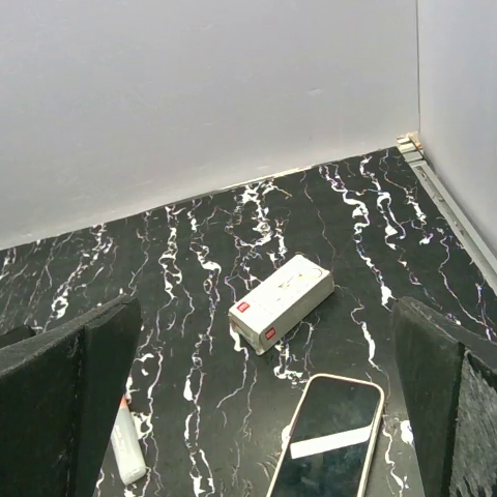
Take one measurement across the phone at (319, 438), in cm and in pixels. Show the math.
Actual size ≈ 7.5 cm
Edge pixels: (289, 432), (372, 451)
Apparent size = sqrt((372 - 289)^2 + (451 - 432)^2) = 85 px
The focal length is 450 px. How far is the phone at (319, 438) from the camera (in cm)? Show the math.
Distance = focal length * actual size / apparent size = 450 * 7.5 / 85 = 39.7 cm
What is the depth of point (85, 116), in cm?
66.3
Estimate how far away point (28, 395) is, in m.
0.085
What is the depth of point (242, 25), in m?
0.614
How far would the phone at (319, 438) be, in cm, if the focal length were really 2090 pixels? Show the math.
Distance = focal length * actual size / apparent size = 2090 * 7.5 / 85 = 184.4 cm
